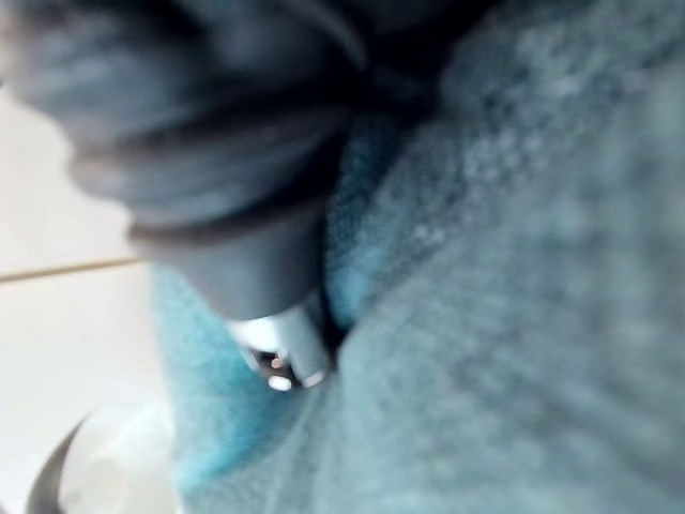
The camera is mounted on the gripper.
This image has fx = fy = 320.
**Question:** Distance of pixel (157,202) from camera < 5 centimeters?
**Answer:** No.

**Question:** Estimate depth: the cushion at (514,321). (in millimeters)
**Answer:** 52 millimeters.

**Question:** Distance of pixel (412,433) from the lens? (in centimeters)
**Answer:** 6.4 centimeters.

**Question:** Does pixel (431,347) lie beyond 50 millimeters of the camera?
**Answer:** Yes.

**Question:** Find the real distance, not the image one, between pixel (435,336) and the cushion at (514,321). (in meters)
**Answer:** 0.018 meters.

